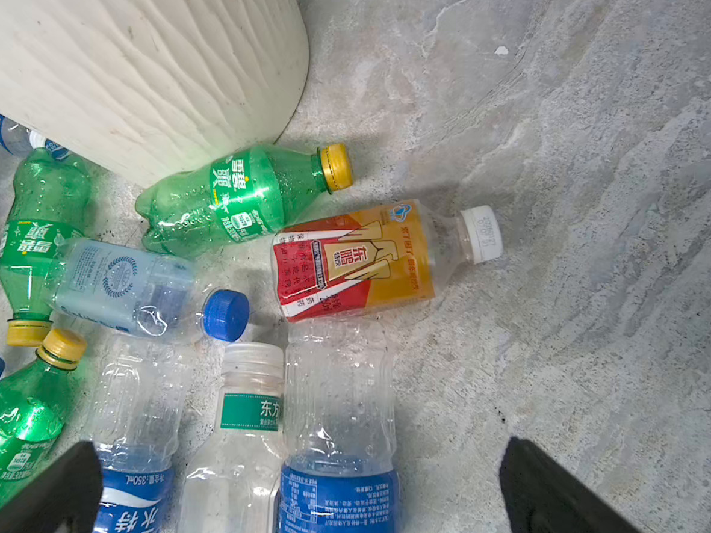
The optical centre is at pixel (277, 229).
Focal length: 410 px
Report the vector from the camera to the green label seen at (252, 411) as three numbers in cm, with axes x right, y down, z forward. (-2.7, 10.3, 24.8)
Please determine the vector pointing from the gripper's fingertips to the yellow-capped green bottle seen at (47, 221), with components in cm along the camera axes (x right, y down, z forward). (-21.0, -5.9, 25.0)
